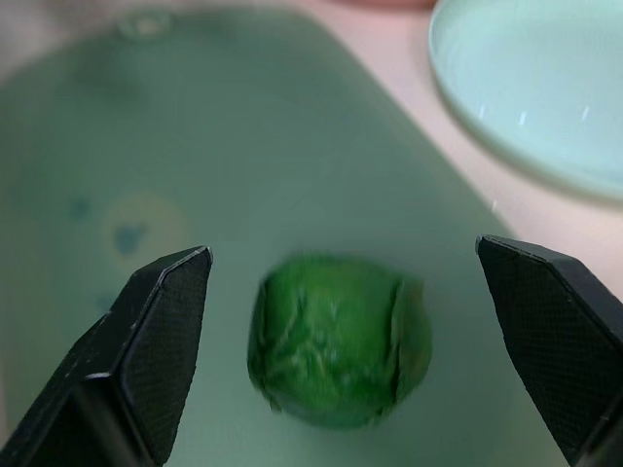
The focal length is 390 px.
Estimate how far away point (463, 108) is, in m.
0.21
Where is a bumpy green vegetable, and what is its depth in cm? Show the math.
Pixel: (341, 336)
Edges: (325, 426), (355, 260)
Size in pixels = √((355 - 325)² + (426 - 260)²) = 169 px
Actual size ≈ 4.9 cm
Depth = focal length · actual size / size in pixels = 390 · 4.9 / 169 = 11.3 cm
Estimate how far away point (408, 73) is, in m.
0.24
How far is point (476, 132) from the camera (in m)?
0.21
